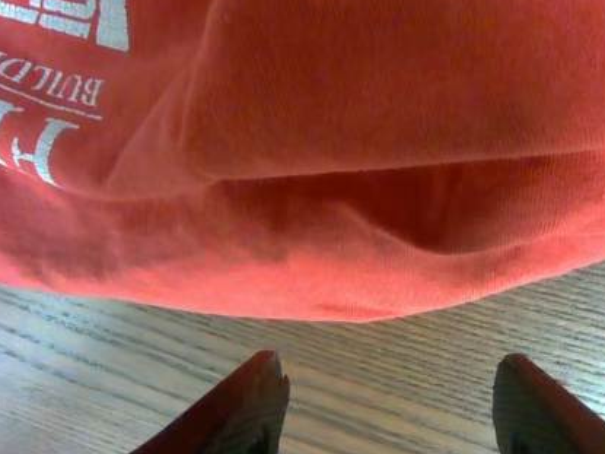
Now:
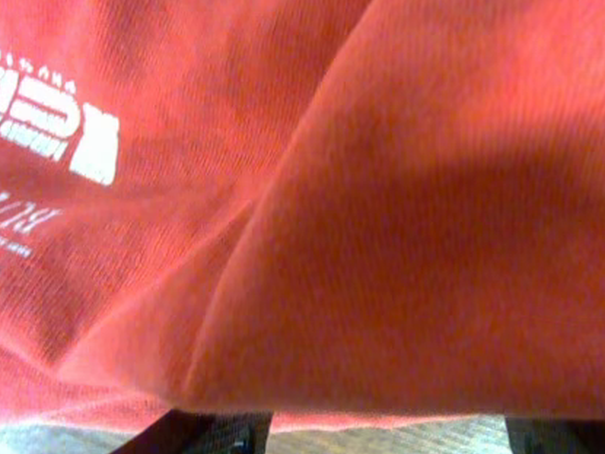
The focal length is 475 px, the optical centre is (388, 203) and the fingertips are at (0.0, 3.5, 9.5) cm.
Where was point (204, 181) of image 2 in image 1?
[192, 35]
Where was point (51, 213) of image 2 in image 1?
[97, 83]
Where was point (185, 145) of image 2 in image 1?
[176, 8]
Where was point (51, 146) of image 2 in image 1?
[79, 28]
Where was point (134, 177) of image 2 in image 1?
[143, 40]
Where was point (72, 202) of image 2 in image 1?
[107, 70]
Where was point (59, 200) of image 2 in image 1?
[97, 71]
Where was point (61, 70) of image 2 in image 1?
out of view
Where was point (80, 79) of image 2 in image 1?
out of view
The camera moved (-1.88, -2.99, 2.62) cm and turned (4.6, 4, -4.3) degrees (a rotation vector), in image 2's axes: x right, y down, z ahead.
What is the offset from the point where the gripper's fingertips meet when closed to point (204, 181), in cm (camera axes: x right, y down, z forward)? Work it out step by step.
In image 1: (192, 35)
Lens distortion: small
With the camera's turn undone = (192, 35) rotated by (-4.6, -4, 4.3) degrees = (170, 57)
Disparity in y = 57 − 181 = -124 px
Pixels from centre = 57 − 203 = -146 px
Depth = (focal length × move down − pixels from centre × move ahead) / disparity = (475 × (-2.99) − (-146) × 2.62) / (-124) = (-1420.25 − (-382.52)) / (-124) = -1037.73 / (-124) = 8.4 cm
Right of the camera = (x − centre x) × depth / focal length = (204 − 388) × 8.4 / 475 = -3.3 cm
Down from the camera = (y − centre y) × depth / focal length = (181 − 203) × 8.4 / 475 = -0.4 cm
Offset = (right, down, depth) − fingertips = (-3.3, -0.4, 8.4) − (0.0, 3.5, 9.5) = (-3.3, -3.9, -1.1) cm
Between the fingers? no
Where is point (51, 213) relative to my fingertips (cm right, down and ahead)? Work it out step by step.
In image 1: (97, 83)
Lens distortion: small
With the camera's turn undone = (97, 83) rotated by (-4.6, -4, 4.3) degrees = (64, 95)
Disparity in y = 95 − 213 = -118 px
Pixels from centre = 95 − 203 = -108 px
Depth = (focal length × move down − pixels from centre × move ahead) / disparity = (475 × (-2.99) − (-108) × 2.62) / (-118) = (-1420.25 − (-282.96)) / (-118) = -1137.29 / (-118) = 9.6 cm
Right of the camera = (x − centre x) × depth / focal length = (51 − 388) × 9.6 / 475 = -6.8 cm
Down from the camera = (y − centre y) × depth / focal length = (213 − 203) × 9.6 / 475 = 0.2 cm
Offset = (right, down, depth) − fingertips = (-6.8, 0.2, 9.6) − (0.0, 3.5, 9.5) = (-6.8, -3.3, 0.1) cm
Between the fingers? no
